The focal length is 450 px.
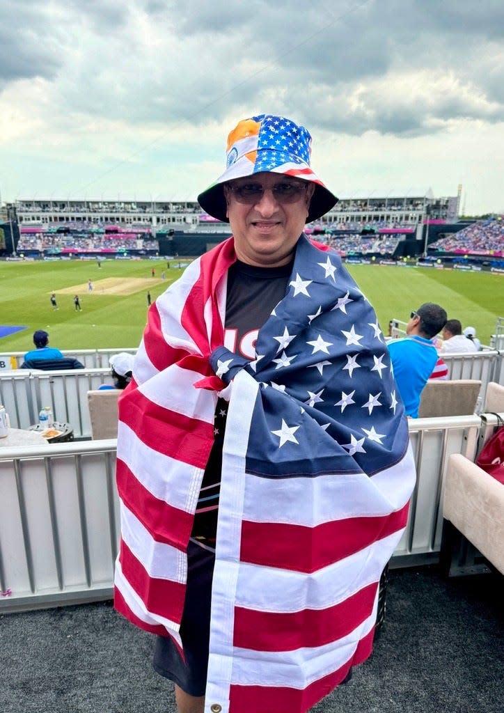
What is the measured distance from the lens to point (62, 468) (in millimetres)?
2393

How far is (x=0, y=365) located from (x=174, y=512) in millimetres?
7765

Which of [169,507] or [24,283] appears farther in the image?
[24,283]

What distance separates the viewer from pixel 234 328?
1476 mm

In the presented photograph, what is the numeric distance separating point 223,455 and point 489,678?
5.86 ft

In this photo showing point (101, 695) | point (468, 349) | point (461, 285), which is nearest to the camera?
point (101, 695)

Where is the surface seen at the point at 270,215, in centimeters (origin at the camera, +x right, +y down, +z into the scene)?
(6, -45, 143)

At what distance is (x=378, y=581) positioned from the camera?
1.44 meters

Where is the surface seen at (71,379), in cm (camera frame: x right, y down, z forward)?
(-236, 30, 592)

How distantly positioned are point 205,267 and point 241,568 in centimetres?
96

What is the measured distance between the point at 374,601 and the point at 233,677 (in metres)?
0.50

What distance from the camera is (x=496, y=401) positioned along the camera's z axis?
3303 mm

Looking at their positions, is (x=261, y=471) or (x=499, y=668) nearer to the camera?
(x=261, y=471)

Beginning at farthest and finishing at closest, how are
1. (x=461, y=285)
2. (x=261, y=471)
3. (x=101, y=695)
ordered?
(x=461, y=285) > (x=101, y=695) > (x=261, y=471)

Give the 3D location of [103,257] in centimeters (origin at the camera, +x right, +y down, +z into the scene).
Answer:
(-2070, -1382, 6306)

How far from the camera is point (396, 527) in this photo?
4.69 feet

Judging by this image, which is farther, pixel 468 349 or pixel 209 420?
pixel 468 349

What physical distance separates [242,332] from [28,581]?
2037mm

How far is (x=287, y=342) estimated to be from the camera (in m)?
1.28

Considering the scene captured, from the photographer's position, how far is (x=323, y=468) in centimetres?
123

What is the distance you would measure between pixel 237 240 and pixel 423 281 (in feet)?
116

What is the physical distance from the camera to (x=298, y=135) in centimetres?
153

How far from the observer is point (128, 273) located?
40344mm
